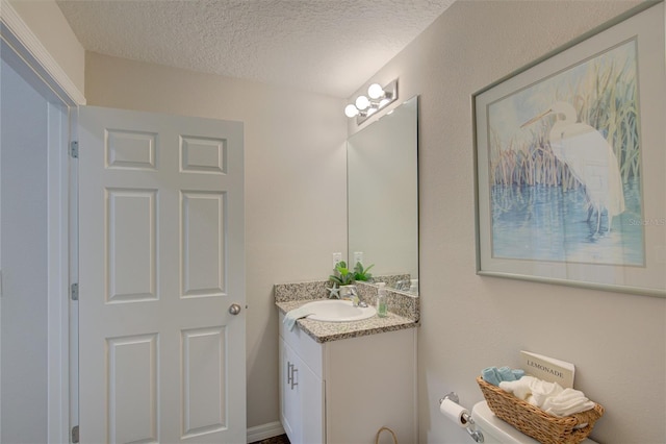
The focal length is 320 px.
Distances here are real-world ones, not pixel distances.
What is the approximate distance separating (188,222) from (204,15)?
1.03 metres

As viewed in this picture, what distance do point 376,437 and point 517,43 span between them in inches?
72.5

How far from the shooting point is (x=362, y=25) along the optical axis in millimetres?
1616

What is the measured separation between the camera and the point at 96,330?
154cm

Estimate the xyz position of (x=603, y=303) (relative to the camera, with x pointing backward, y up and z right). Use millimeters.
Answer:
(-933, -241, 795)

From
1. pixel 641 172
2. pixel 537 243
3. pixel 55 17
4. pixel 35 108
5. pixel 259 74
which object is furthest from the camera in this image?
pixel 259 74

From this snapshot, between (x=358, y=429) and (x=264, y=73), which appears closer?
(x=358, y=429)

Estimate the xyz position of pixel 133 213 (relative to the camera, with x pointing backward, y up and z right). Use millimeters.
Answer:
(-1609, 45, -1013)

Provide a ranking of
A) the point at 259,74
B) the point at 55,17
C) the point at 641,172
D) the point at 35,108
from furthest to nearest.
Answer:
the point at 259,74
the point at 35,108
the point at 55,17
the point at 641,172

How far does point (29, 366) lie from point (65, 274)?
1.90 ft

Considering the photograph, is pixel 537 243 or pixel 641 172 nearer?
pixel 641 172

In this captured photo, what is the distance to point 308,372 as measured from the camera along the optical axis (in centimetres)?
163

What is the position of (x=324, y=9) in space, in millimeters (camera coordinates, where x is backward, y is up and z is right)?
(-1504, 1006, -42)

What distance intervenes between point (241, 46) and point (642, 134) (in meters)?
1.81

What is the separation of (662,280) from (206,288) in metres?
1.80

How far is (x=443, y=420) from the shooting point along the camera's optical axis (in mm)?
1505

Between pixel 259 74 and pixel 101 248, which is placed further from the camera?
pixel 259 74

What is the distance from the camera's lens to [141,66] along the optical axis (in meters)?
1.94

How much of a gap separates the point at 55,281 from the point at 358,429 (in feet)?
5.29

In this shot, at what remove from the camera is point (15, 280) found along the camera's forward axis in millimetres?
1618

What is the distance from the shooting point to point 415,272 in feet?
5.64

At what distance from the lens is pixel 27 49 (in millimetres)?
1102

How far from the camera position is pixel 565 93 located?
103 centimetres
